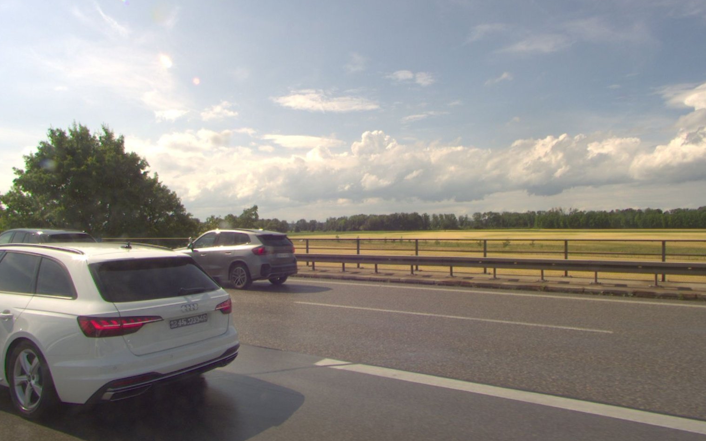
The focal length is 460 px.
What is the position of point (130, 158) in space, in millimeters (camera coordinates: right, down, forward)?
(-15691, -4191, 31611)

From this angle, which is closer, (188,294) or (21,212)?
(188,294)

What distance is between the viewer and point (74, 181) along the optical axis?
96.0ft

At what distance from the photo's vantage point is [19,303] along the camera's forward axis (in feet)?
12.5

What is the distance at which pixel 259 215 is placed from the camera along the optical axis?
113 feet

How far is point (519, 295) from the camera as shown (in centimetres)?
1122

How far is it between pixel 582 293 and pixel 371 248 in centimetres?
728

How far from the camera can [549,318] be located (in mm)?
8227

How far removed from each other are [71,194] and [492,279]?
99.0ft

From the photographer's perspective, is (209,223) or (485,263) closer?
(485,263)

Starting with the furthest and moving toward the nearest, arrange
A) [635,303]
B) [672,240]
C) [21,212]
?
[21,212]
[672,240]
[635,303]

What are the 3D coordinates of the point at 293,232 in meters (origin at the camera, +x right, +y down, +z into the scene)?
(-1.69, 0.34, 12.81)

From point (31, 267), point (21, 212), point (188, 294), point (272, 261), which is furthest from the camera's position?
point (21, 212)

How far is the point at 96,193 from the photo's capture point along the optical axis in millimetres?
31903

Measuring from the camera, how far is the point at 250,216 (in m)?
33.2

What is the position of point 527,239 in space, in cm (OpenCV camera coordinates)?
(538, 57, 1437)

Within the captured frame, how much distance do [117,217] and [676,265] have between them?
3137cm

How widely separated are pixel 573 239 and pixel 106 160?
29373mm

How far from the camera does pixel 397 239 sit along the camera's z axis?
54.2 ft

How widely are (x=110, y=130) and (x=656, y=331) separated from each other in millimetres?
34458

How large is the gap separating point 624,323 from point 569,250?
6.31m

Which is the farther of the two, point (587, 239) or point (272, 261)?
point (587, 239)

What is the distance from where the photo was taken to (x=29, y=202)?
37341 mm
